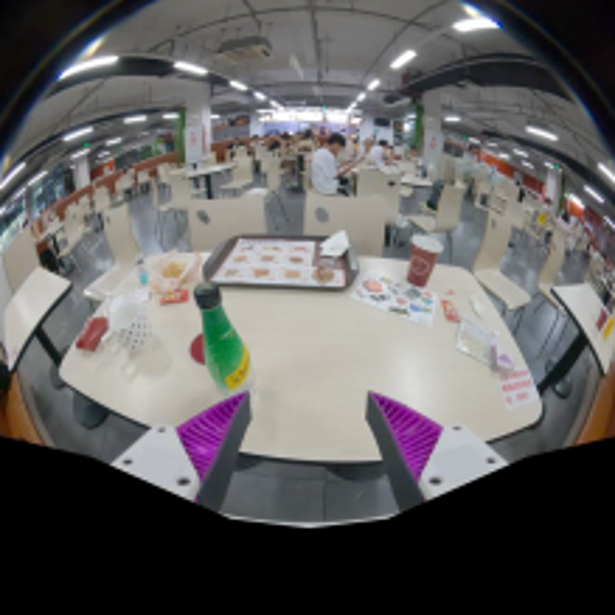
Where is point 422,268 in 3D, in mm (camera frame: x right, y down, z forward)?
(315, -107, 614)

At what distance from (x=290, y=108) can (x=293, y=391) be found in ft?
23.953

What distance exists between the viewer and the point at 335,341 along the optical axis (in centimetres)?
50.1

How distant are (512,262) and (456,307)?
3.213 metres

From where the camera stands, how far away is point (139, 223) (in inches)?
122.84

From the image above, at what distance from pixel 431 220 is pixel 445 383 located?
83.38 inches

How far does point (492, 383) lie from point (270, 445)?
46.2 cm

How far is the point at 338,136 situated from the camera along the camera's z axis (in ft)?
7.010

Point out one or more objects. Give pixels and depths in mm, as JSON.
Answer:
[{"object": "light tabletop", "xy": [318, 372], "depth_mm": 442}]

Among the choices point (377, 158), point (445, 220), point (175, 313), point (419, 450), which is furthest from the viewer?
point (377, 158)

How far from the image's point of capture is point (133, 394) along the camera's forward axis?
370 millimetres

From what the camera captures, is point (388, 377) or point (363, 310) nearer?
point (388, 377)

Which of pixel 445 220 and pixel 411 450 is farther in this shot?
pixel 445 220

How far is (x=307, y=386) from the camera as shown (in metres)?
0.419

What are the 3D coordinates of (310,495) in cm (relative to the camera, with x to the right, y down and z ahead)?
(0.9, 78.0, 79.0)

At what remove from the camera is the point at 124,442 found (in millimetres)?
830

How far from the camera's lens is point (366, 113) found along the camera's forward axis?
5017 mm

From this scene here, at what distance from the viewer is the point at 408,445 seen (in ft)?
0.291
